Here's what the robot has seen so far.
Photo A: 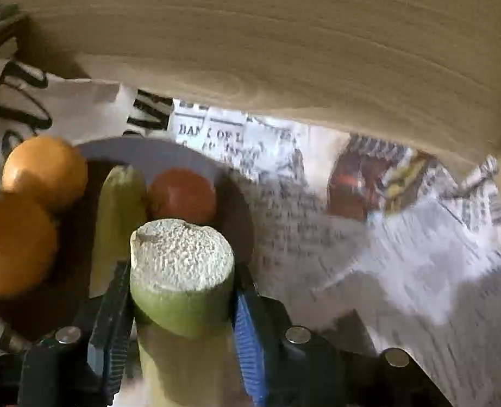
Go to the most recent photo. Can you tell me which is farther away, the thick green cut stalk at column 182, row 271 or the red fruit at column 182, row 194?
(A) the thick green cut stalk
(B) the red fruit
(B) the red fruit
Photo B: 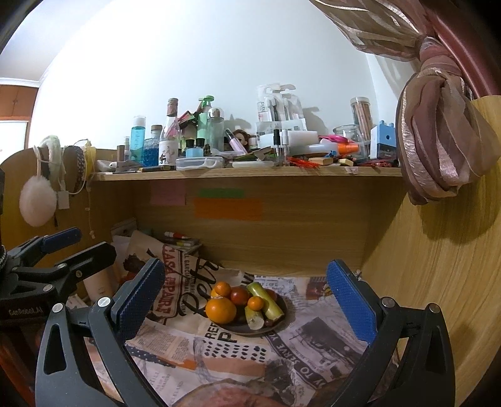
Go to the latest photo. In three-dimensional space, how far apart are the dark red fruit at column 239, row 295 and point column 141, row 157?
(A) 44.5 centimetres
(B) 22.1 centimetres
(A) 44.5 centimetres
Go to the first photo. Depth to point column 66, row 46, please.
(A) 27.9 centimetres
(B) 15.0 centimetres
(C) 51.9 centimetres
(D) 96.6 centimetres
(A) 27.9 centimetres
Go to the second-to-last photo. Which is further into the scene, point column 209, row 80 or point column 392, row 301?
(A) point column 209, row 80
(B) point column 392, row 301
(A) point column 209, row 80
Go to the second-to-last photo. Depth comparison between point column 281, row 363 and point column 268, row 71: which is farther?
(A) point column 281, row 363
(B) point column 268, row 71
(B) point column 268, row 71
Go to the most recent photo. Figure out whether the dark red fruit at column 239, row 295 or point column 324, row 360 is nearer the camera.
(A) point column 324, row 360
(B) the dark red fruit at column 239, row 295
(A) point column 324, row 360
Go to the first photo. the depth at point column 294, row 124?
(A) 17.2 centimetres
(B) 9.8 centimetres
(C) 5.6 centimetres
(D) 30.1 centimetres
(D) 30.1 centimetres
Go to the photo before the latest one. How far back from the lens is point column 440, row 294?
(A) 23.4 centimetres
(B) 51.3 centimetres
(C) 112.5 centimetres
(A) 23.4 centimetres
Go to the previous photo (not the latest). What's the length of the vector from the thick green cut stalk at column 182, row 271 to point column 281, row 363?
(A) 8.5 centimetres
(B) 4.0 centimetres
(B) 4.0 centimetres
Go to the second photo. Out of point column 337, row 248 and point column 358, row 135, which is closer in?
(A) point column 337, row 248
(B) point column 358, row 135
(B) point column 358, row 135
